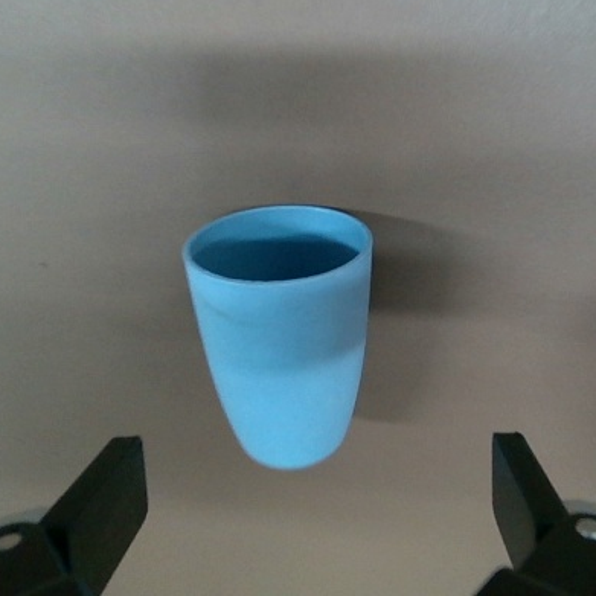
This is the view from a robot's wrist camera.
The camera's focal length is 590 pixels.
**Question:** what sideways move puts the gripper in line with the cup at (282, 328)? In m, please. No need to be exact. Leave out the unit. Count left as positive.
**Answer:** +0.02

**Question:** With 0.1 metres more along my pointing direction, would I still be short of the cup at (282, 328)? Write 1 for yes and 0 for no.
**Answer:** 0

